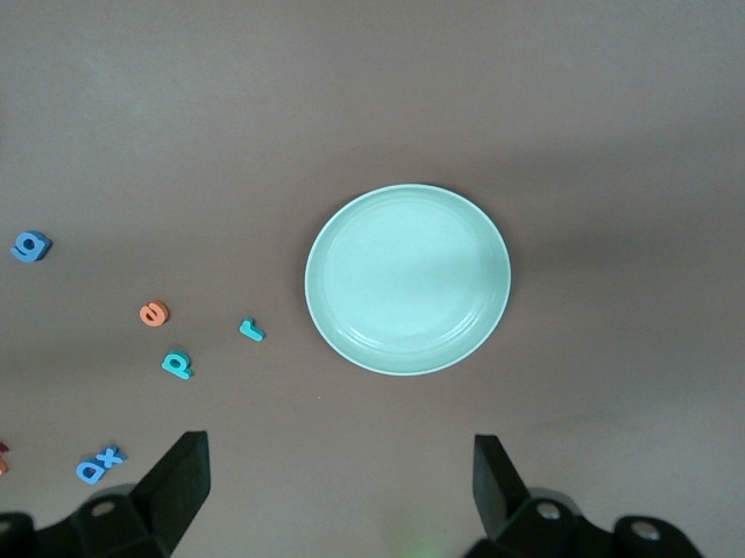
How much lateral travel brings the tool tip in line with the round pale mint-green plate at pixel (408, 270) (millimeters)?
right 46 millimeters

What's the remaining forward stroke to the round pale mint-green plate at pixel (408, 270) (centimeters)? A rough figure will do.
30 centimeters

